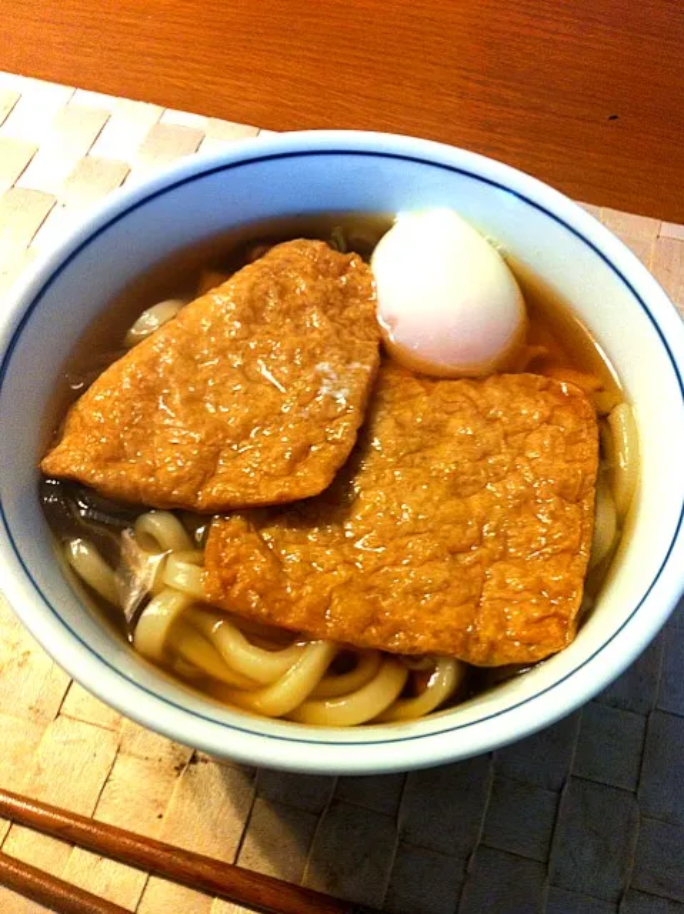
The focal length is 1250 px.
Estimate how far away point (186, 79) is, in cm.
42.7
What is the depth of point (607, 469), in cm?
31.9
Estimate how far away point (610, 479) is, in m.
0.318
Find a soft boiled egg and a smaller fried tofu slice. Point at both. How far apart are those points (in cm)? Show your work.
Soft boiled egg: pixel (446, 297), depth ≈ 33.1 cm
Smaller fried tofu slice: pixel (433, 526), depth ≈ 29.6 cm
Offset in the image plane ≈ 5.9 cm
Depth offset = 33.1 - 29.6 = 3.5 cm
Straight-line distance = sqrt(offset in the image plane^2 + depth offset^2) = sqrt(5.9^2 + 3.5^2) = 6.9 cm
